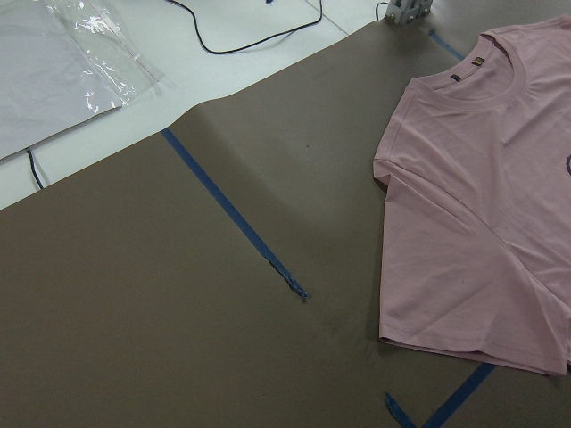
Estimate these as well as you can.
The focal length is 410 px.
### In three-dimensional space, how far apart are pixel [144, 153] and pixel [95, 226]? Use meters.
Just about 0.098 meters.

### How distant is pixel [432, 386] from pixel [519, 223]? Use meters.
Roughly 0.207 meters in a straight line.

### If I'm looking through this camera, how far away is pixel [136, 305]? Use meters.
The camera is 0.376 meters from pixel [136, 305].

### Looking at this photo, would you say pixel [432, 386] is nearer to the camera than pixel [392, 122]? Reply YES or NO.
YES

